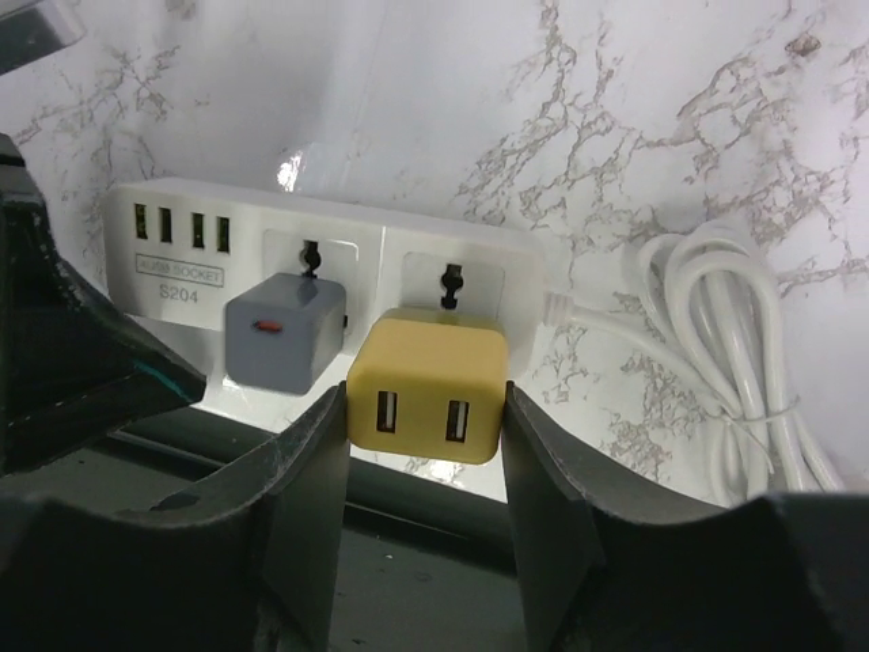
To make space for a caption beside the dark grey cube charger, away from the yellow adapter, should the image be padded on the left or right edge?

left

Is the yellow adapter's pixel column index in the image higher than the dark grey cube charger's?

yes

